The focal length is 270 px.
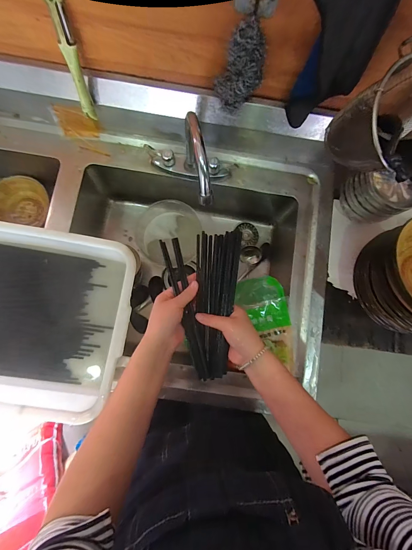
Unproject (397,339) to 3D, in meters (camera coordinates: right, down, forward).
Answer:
(0.404, 0.137, 0.581)

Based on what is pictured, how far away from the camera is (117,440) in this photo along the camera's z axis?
33.6cm

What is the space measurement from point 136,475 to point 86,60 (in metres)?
0.683

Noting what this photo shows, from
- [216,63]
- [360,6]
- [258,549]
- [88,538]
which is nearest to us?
[258,549]

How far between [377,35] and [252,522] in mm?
515

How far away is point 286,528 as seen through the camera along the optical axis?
0.214 meters

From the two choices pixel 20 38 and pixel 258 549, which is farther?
pixel 20 38

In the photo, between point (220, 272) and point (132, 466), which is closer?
point (132, 466)

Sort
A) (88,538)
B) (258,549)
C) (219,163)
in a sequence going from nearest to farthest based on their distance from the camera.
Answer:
1. (258,549)
2. (88,538)
3. (219,163)

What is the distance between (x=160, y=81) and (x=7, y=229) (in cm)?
39.4

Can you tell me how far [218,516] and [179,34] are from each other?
1.997 ft

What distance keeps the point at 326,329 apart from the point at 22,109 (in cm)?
80.7

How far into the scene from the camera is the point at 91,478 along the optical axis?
30.8 cm

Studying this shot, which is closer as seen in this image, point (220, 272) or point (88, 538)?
point (88, 538)

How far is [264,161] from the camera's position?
0.627 metres

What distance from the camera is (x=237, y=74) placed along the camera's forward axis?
433mm

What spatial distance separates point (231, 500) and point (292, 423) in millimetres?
165

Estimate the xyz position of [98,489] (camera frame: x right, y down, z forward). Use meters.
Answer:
(-0.120, 0.239, 0.307)

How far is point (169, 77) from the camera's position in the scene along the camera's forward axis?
501mm

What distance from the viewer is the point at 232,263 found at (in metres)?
0.453

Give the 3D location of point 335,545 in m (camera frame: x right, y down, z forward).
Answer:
(0.094, 0.196, 0.200)

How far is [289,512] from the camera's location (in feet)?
0.741

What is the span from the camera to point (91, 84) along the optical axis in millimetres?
522
